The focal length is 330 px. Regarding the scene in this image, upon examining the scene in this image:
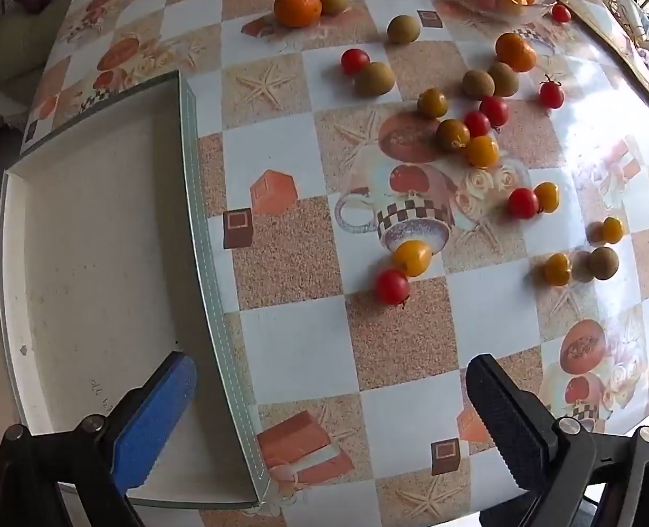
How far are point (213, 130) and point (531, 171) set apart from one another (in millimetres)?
237

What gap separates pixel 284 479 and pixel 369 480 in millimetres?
56

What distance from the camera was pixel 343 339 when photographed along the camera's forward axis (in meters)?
0.19

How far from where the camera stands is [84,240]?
203mm

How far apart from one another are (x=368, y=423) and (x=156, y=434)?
0.14 m

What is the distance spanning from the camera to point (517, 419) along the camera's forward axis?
0.07m

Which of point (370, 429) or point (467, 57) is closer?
point (370, 429)

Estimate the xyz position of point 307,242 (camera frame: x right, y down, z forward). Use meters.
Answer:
(-0.010, -0.013, 0.201)

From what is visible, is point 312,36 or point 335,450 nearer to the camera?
point 335,450

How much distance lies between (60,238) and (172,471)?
0.670 feet

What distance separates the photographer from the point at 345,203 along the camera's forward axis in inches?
7.98

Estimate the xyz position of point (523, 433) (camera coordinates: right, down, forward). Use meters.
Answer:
(0.051, 0.044, 0.064)

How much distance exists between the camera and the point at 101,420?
64 millimetres

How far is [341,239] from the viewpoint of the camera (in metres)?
0.20

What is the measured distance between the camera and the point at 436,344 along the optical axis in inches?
7.53

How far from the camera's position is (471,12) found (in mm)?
219

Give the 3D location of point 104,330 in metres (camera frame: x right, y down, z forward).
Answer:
(-0.159, 0.049, 0.194)

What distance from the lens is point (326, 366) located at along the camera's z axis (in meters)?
0.19

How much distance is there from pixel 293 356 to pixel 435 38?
0.27 m

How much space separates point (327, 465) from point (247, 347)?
94 millimetres

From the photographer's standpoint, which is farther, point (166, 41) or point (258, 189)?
point (166, 41)
